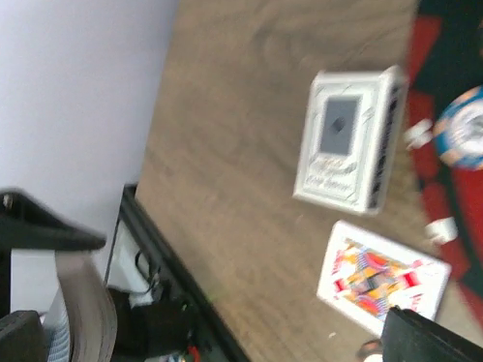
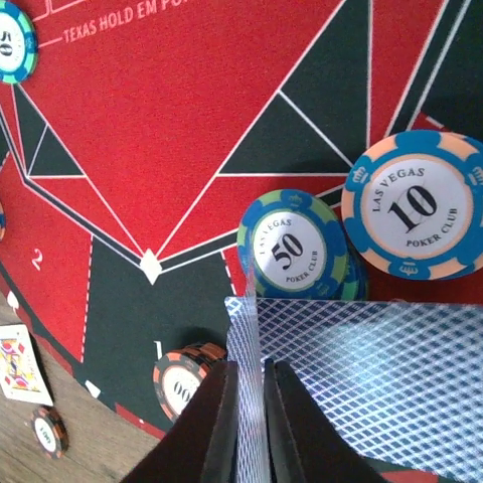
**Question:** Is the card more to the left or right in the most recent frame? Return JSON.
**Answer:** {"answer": "left"}

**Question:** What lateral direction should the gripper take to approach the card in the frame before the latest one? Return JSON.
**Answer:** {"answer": "right"}

